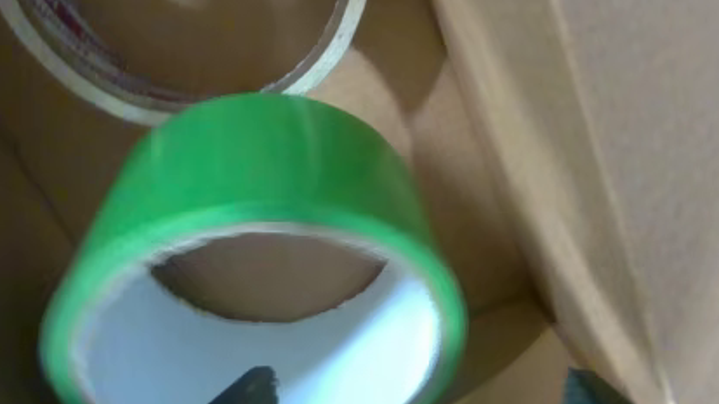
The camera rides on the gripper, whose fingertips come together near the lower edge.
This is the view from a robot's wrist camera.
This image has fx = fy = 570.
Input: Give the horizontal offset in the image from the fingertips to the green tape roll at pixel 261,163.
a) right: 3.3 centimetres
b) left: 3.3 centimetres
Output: b
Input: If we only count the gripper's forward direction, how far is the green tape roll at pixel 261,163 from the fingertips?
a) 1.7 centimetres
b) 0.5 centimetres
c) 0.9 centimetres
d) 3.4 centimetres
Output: d
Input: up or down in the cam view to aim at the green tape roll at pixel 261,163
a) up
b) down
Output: a
